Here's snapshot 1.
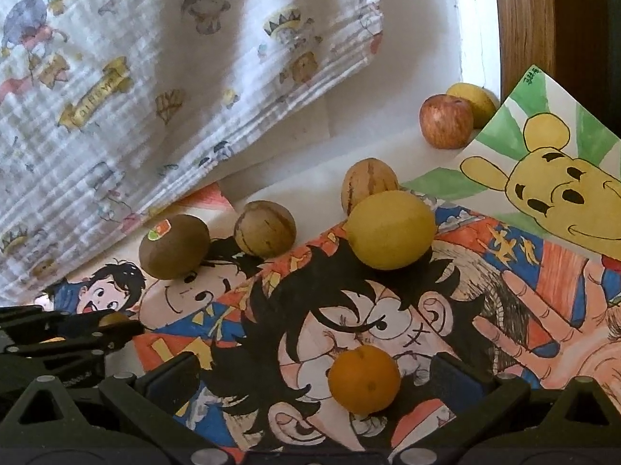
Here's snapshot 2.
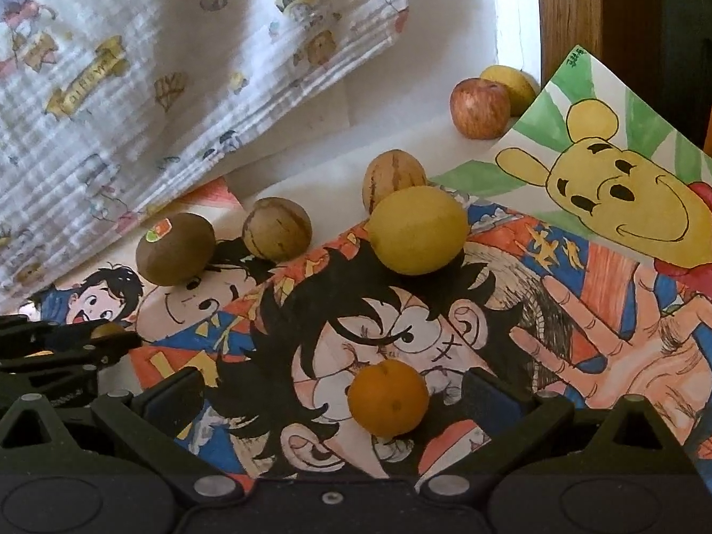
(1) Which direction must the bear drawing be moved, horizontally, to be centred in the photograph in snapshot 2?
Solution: left
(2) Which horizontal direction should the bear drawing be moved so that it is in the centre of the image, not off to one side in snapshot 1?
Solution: left
